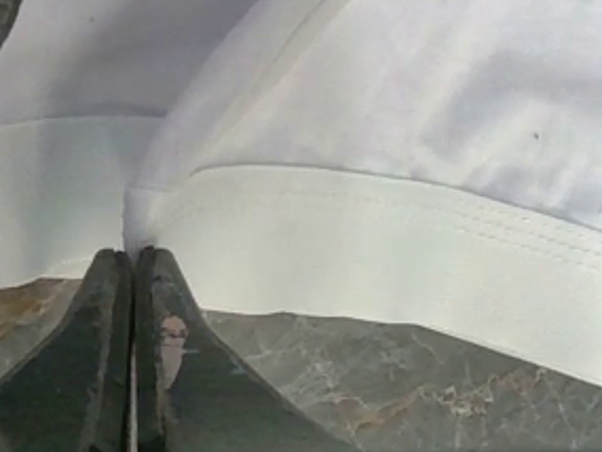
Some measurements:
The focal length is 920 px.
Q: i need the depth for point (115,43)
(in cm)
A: 17.2 centimeters
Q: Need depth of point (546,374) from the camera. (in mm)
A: 233 millimeters
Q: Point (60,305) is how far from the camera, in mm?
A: 180 millimeters
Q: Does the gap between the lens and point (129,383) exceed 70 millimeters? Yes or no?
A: Yes
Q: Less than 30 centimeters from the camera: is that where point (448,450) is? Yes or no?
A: Yes
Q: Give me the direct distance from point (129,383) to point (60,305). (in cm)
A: 8.6 centimeters
